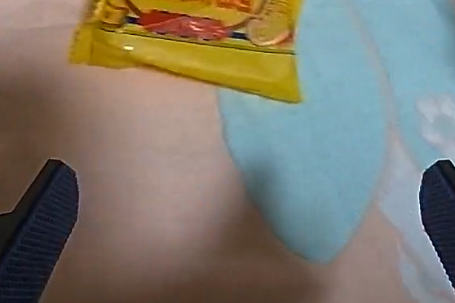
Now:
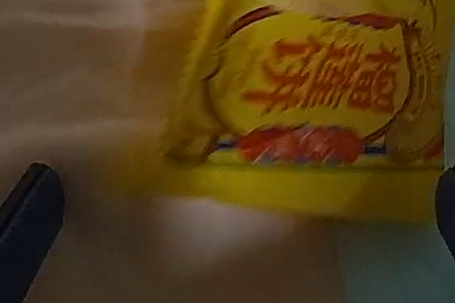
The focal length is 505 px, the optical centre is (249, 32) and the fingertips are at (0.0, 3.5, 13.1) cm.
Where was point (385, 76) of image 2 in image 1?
out of view
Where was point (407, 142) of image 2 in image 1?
[263, 33]
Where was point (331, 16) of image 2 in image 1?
out of view
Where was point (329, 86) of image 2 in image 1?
out of view
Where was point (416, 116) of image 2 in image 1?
[269, 17]
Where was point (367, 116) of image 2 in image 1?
[231, 13]
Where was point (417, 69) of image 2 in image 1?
out of view
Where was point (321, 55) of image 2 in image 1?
out of view
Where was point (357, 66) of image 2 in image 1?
out of view
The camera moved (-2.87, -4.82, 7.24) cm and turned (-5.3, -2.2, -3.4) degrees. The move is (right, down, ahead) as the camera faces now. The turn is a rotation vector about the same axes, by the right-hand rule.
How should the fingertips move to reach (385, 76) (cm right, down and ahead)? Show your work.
In image 1: out of view, so can't triangulate
Estimated depth ~ 12.5 cm
Right of the camera = (x - centre x) * depth / focal length = (385 - 249) * 12.5 / 505 = 3.4 cm
Down from the camera = (y - centre y) * depth / focal length = (76 - 32) * 12.5 / 505 = 1.1 cm
Offset = (right, down, depth) - fingertips = (3.4, 1.1, 12.5) - (0.0, 3.5, 13.1) = (3.4, -2.4, -0.6) cm
Between the fingers? no
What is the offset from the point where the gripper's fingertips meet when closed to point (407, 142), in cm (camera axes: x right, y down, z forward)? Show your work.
In image 1: (263, 33)
Lens distortion: large, but it has little effect on this depth
Without the rotation = (263, 33) rotated by (5.3, 2.2, 3.4) degrees = (284, -12)
Shift in y = -12 - 142 = -154 px
Pixels from centre = -12 - 32 = -44 px
Depth = (focal length * move down - pixels from centre * move ahead) / shift = (505 * (-4.82) - (-44) * 7.24) / (-154) = (-2434.1 - (-318.56)) / (-154) = -2115.54 / (-154) = 13.7 cm
Right of the camera ~ 4.5 cm
Down from the camera ~ 3.1 cm
Offset = (right, down, depth) - fingertips = (4.5, 3.1, 13.7) - (0.0, 3.5, 13.1) = (4.5, -0.4, 0.6) cm
Between the fingers? maybe
